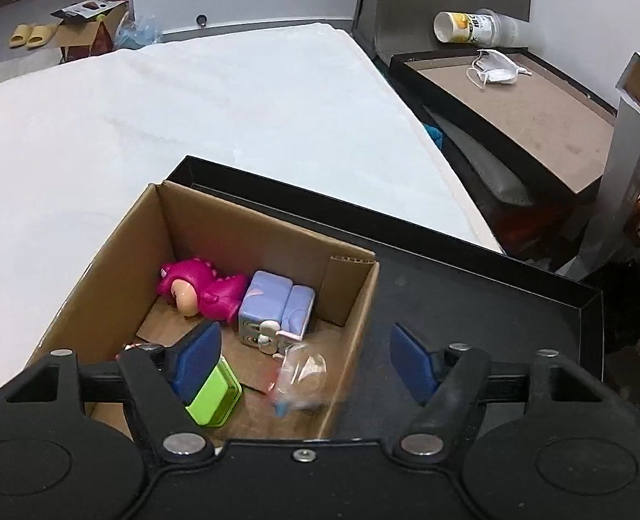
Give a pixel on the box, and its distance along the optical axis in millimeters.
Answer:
(103, 263), 215 millimeters

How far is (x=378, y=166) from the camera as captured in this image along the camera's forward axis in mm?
422

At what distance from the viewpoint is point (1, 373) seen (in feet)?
0.807

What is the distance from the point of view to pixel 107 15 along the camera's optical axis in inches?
45.38

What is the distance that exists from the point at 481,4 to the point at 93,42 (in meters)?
1.279

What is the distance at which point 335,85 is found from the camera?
19.80 inches

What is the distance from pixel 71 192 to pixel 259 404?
29.1 cm

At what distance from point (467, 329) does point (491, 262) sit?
0.062 metres

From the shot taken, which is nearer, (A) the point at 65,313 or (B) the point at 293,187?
(A) the point at 65,313

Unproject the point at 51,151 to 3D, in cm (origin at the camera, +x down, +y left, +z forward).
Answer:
(-12.5, 32.0, 39.3)

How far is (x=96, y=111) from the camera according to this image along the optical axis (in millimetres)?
438

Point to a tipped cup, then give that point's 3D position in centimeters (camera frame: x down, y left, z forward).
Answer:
(472, 27), at (-43.3, -29.4, 63.5)

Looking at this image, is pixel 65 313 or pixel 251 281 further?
pixel 251 281

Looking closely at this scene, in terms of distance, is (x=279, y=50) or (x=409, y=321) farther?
(x=279, y=50)

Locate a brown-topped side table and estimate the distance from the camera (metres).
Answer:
(515, 106), 0.588 metres

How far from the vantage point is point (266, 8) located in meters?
1.375

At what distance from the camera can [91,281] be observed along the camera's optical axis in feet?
0.683

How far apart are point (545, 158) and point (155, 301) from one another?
52.4cm

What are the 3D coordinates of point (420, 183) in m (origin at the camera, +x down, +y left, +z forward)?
(-0.079, -0.106, 0.412)

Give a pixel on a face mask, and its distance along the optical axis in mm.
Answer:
[496, 70], 616 mm

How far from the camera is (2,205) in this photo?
33.9cm
